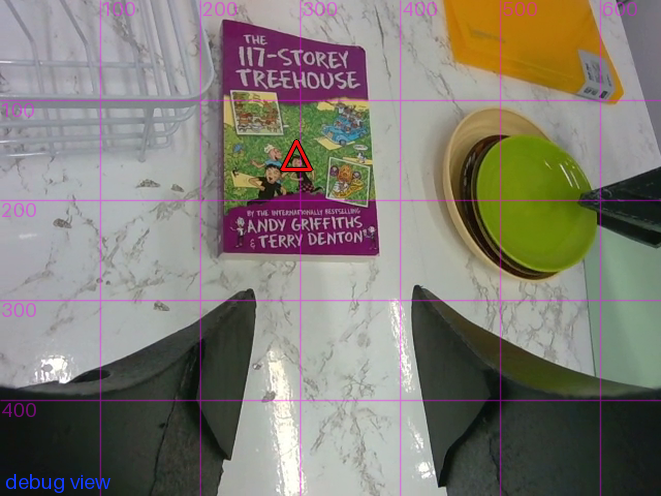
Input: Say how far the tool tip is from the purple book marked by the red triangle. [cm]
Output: 20.6 cm.
